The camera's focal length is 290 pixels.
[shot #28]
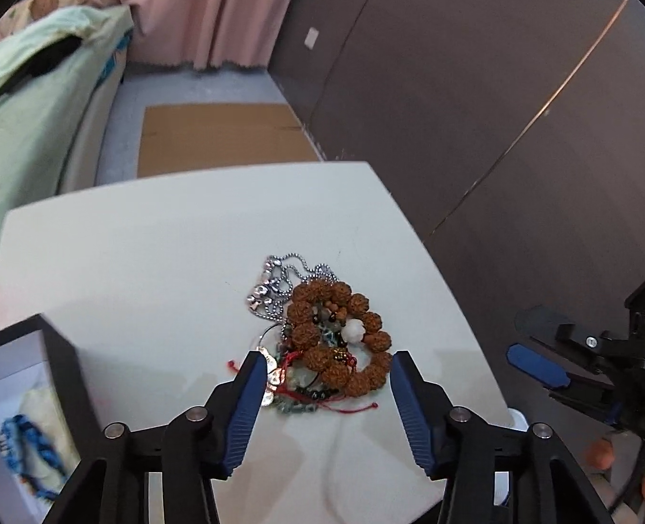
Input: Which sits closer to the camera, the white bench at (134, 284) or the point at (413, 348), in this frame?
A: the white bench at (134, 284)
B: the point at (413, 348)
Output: A: the white bench at (134, 284)
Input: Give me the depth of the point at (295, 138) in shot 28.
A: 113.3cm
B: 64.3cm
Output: A: 113.3cm
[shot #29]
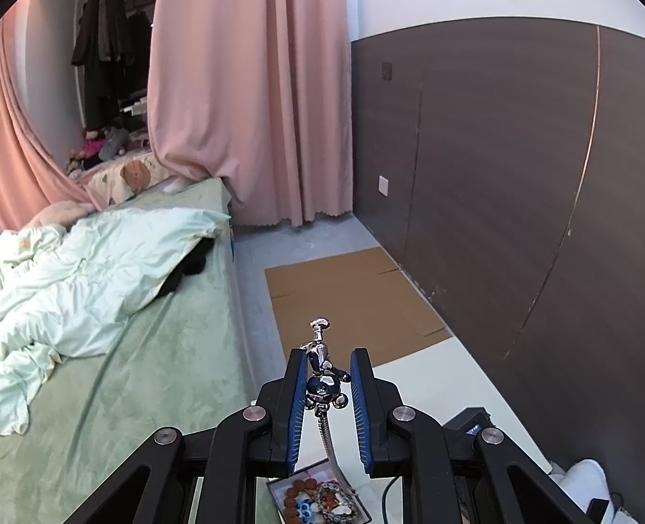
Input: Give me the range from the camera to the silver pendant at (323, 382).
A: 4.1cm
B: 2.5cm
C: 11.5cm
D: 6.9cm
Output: C: 11.5cm
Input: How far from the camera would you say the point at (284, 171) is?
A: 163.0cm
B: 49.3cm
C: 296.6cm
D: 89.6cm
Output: A: 163.0cm
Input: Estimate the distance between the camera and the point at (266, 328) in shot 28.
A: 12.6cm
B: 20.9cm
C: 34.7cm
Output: B: 20.9cm
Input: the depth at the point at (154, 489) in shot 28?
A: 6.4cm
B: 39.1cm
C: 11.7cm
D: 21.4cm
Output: C: 11.7cm
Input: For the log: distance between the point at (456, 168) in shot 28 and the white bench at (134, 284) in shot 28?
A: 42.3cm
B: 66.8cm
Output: B: 66.8cm
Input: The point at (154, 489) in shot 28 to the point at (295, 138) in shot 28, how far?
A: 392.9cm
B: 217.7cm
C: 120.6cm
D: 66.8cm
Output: C: 120.6cm
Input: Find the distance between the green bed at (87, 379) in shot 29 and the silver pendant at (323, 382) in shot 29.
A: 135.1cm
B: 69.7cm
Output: B: 69.7cm
